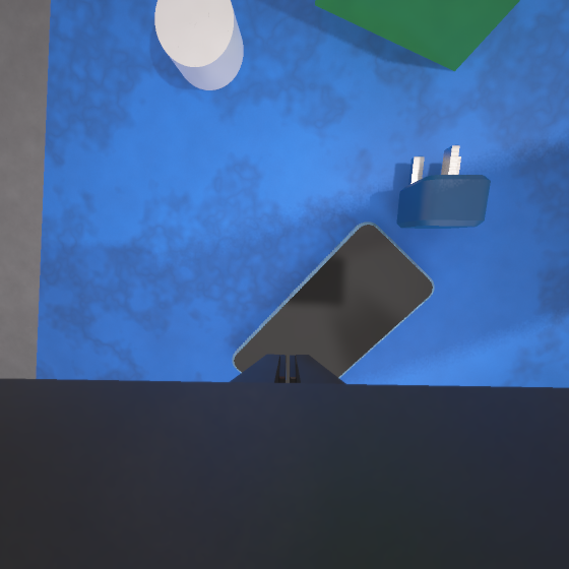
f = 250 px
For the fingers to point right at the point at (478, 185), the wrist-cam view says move up.
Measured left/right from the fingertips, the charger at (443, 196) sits eight centimetres to the right.
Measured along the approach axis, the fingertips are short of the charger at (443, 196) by four centimetres.
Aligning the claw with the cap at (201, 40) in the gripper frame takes five centimetres to the left and seventeen centimetres up.
